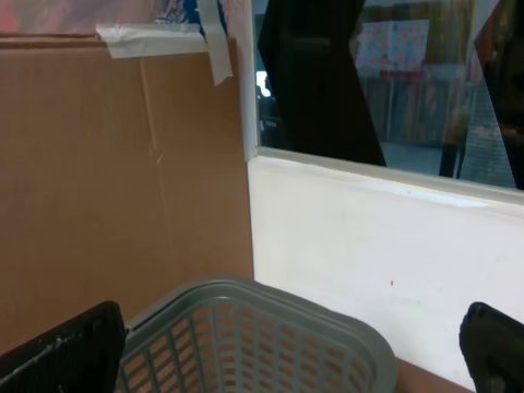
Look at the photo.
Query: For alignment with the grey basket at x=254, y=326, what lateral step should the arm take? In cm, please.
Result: left: 4.9
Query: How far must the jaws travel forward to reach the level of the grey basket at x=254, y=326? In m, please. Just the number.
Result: 0.292
